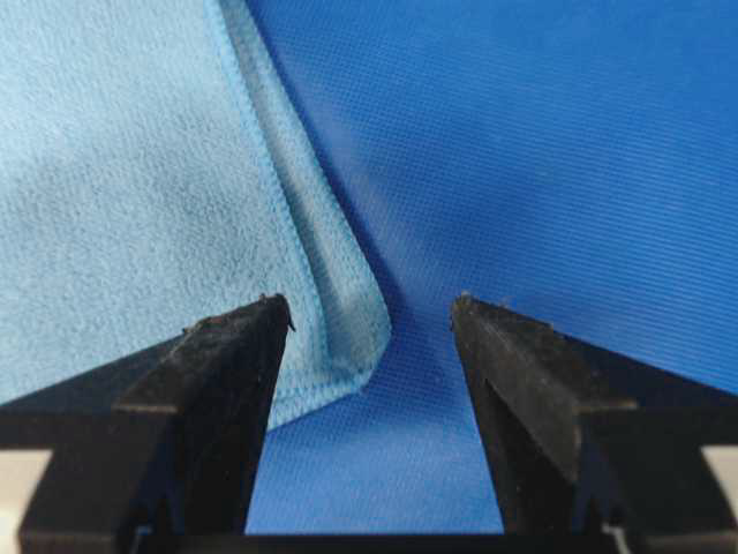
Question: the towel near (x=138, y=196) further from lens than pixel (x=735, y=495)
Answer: Yes.

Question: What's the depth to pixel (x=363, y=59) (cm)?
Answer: Pixel (x=363, y=59) sits about 20.7 centimeters away.

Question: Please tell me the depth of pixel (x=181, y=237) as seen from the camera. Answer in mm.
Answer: Pixel (x=181, y=237) sits about 196 millimeters away.

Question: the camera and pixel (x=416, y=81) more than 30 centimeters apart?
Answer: No.

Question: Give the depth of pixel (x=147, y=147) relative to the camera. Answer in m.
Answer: I'd say 0.199 meters.

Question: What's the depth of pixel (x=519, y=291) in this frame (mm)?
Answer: Somewhere near 200 millimeters.

